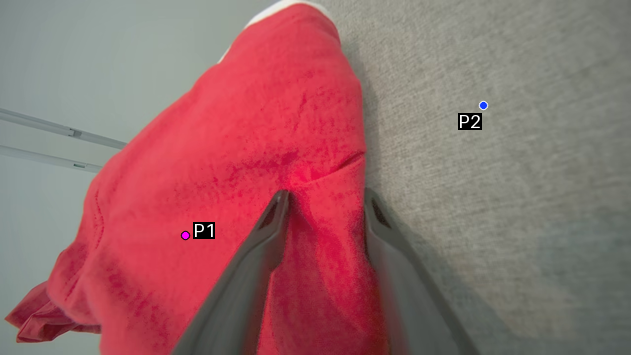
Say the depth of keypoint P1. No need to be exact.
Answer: Approx. 0.12 m
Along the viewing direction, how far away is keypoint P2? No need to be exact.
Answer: Approx. 0.09 m
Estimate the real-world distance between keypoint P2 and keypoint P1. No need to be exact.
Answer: Approx. 0.15 m
